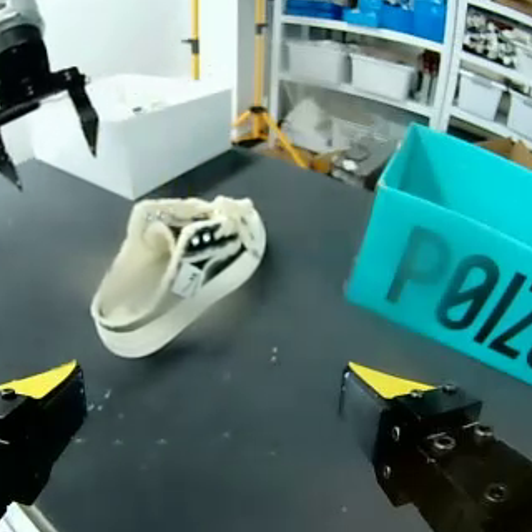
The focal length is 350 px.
Prompt: Is the shoe at [190, 251] too wide for the robot's fingers, which open to 300 mm? Return a boolean.
Response: false

Prompt: which way does the teal box at [482, 256] need to move to get to the shoe at [190, 251]? left or right?
Response: left

